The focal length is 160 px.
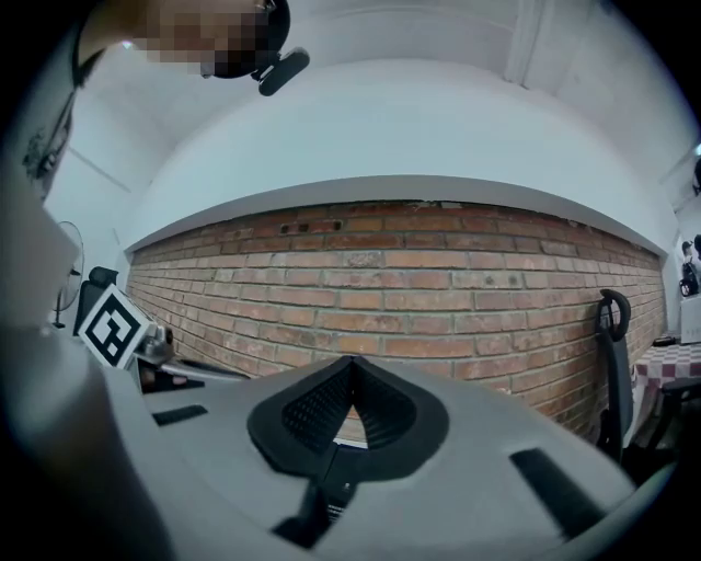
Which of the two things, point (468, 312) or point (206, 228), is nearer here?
point (468, 312)

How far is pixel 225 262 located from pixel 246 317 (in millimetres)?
269

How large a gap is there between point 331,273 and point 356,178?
0.869 feet

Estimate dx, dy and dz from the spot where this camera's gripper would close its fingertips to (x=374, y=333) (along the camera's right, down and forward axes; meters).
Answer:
(0.065, 0.090, 0.300)

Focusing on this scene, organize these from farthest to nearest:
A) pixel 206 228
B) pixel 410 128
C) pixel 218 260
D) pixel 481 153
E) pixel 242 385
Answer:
pixel 206 228 → pixel 218 260 → pixel 410 128 → pixel 481 153 → pixel 242 385

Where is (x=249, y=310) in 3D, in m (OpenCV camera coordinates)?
(-0.339, 0.110, 0.493)

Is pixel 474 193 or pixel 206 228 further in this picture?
pixel 206 228

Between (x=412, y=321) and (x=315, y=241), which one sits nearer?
(x=412, y=321)

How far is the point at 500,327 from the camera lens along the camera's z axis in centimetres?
34.1

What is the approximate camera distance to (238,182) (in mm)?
484

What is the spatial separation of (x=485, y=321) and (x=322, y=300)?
1.460 feet

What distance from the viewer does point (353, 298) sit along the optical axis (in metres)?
0.441

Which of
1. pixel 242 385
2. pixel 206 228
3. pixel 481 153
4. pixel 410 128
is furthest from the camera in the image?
pixel 206 228

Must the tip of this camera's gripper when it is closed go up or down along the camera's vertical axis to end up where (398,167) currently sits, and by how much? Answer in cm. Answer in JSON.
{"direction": "up", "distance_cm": 32.7}

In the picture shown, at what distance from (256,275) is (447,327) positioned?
1.970 ft

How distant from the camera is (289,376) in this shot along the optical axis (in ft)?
0.255

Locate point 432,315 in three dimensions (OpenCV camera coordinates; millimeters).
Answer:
(204, 95, 390)

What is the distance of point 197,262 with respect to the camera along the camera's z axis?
2.038ft

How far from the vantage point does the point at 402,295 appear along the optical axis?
0.418m

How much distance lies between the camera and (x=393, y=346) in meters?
0.389

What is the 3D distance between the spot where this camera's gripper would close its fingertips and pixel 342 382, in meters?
0.019

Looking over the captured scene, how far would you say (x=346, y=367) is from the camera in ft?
0.313

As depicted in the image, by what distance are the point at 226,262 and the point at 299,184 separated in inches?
17.45

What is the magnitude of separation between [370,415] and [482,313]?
433 millimetres

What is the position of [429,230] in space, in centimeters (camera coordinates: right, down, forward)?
(22.8, -13.6, 44.6)

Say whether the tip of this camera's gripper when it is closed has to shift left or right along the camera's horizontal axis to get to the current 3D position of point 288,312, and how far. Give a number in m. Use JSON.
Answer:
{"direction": "left", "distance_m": 0.178}

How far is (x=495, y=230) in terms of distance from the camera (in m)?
0.403
